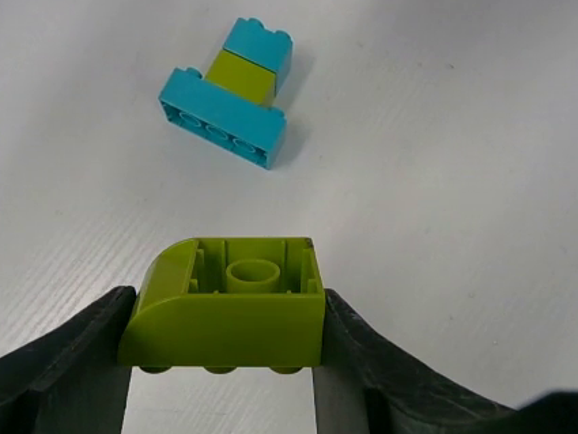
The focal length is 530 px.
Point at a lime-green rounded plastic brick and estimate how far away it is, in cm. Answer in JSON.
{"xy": [223, 306], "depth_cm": 11.5}
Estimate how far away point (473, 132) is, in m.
0.289
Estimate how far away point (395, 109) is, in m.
0.292
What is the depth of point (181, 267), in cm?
13.2
